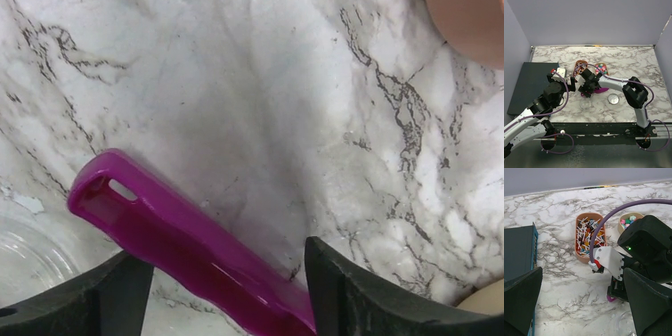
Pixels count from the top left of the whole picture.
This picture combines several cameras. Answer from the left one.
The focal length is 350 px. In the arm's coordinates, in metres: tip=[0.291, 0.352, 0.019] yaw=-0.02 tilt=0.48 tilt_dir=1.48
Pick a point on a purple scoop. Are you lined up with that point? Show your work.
Purple scoop: at (198, 250)
Where the gripper would land: (231, 245)
Offset right in the image ≈ -0.011 m
Offset up in the image ≈ 0.013 m
Image right, in the arm's axes = (cos(yaw), sin(yaw)) = (cos(-0.02), sin(-0.02)) = (1.000, -0.020)
Image up, in the arm's axes = (-sin(yaw), cos(yaw)) = (0.020, 1.000)
Move = offset right · image right + offset up · image up = -0.011 · (1.000, -0.020) + 0.013 · (0.020, 1.000) = (-0.011, 0.013) m
Goal = tip + move = (0.291, 0.352) + (-0.011, 0.013) = (0.280, 0.365) m
Distance to move = √((-0.011)² + 0.013²) = 0.017 m
Lined up (within 0.02 m)? 0.017 < 0.02, so yes
